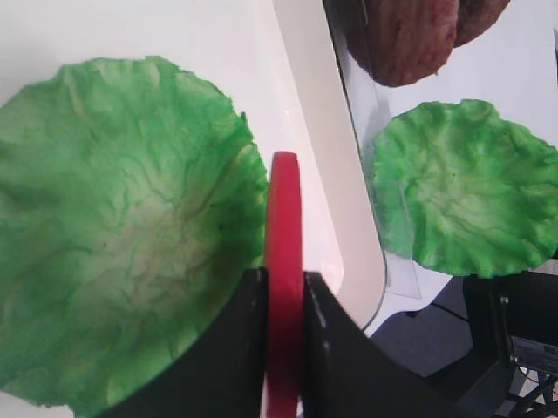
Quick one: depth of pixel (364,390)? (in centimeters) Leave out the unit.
6.5

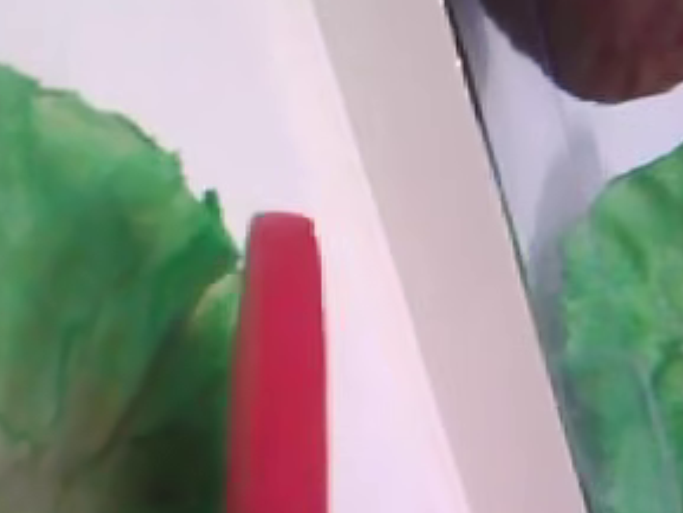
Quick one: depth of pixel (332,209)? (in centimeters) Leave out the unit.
22.7

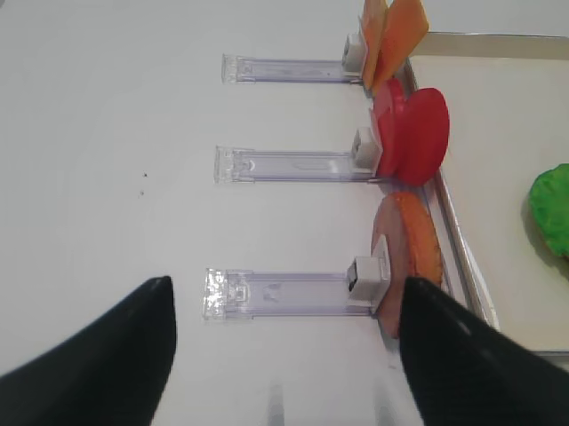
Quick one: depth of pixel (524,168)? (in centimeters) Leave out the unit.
41.2

